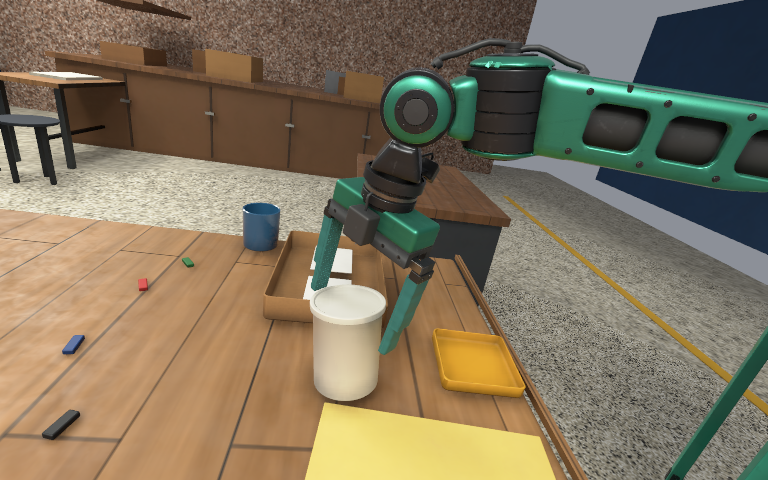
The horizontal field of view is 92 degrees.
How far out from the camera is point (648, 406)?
70.06 inches

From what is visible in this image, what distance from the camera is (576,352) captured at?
2090mm

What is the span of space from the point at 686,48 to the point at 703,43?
0.299m

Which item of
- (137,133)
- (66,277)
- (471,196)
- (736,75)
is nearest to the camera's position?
(66,277)

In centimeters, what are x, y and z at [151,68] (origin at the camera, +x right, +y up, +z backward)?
(-251.7, 185.6, -404.9)

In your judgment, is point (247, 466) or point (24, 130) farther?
point (24, 130)

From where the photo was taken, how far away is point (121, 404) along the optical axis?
0.466 m

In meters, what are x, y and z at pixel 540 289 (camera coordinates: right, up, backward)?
(1.146, -0.363, -2.739)

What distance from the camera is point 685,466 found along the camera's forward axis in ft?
3.612

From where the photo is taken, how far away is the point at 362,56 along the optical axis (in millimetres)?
5663

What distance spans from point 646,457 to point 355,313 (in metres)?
1.687

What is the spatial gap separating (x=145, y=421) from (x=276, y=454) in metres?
0.165

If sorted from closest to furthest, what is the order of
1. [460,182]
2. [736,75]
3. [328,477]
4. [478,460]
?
1. [328,477]
2. [478,460]
3. [460,182]
4. [736,75]

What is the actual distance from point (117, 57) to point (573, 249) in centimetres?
529.8

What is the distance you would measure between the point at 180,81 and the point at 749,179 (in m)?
4.937

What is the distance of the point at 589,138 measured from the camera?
0.340 metres

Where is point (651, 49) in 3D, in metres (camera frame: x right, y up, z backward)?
(4.835, 3.443, -6.760)

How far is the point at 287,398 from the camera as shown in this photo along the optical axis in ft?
1.684

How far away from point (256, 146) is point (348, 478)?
4.560m

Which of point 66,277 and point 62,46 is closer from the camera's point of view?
point 66,277

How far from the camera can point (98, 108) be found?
421.7 centimetres

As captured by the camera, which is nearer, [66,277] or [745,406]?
[66,277]

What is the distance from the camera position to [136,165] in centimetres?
393.5
